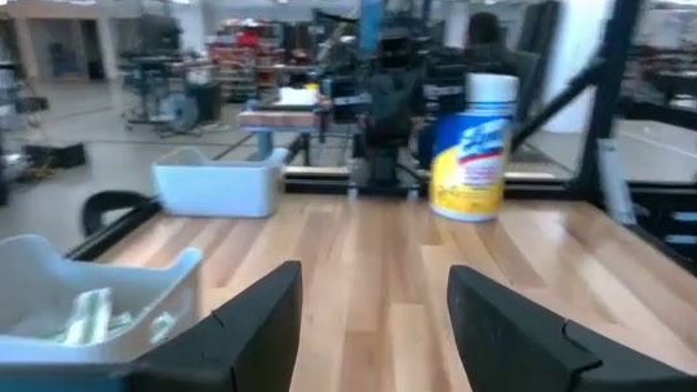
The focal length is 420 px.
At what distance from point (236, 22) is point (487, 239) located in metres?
4.516

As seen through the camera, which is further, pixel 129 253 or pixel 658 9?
pixel 658 9

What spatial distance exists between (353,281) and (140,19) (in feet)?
16.180

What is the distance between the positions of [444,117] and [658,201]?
39.5 centimetres

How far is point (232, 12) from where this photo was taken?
4434 mm

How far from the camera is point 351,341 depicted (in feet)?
1.223

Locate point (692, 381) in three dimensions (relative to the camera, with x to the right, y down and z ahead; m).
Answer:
(0.035, 0.019, 0.041)

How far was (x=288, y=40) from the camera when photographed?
447.7 centimetres

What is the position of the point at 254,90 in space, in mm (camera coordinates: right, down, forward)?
(-1022, -1143, 4607)

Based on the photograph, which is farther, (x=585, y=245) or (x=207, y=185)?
(x=207, y=185)

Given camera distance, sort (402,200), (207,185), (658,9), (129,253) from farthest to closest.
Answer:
(658,9) > (402,200) > (207,185) > (129,253)

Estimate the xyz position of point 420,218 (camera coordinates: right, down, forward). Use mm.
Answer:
(110, 35, 643)

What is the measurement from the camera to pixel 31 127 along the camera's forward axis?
401.6 centimetres

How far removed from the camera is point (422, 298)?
0.436m

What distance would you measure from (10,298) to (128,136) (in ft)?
15.284

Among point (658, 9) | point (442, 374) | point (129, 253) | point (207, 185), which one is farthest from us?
point (658, 9)

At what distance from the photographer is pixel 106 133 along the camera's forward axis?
14.614 feet

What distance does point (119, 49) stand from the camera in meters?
4.719

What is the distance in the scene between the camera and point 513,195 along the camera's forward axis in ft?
2.404

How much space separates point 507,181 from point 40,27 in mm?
5633

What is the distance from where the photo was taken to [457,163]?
61.8 cm

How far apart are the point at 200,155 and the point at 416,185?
0.399 meters

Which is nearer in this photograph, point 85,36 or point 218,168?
point 218,168
